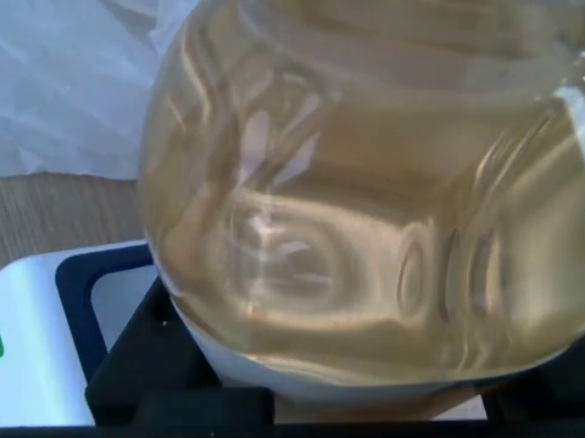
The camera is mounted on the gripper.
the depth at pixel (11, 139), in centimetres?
22.2 centimetres
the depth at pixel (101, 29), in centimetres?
23.0 centimetres
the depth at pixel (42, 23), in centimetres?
20.6 centimetres
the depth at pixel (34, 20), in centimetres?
20.3 centimetres
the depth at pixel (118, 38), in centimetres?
23.8 centimetres
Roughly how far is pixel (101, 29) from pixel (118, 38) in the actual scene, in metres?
0.010 metres
